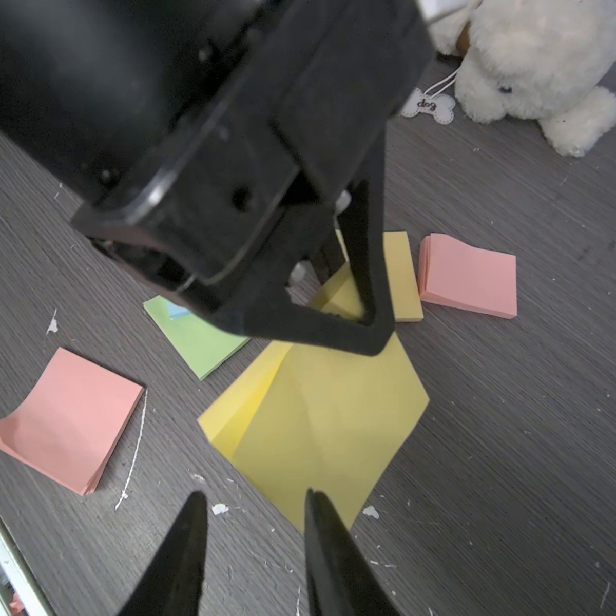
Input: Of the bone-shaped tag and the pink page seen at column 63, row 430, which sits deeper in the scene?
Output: the bone-shaped tag
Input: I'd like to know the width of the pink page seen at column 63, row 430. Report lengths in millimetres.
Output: around 77 mm
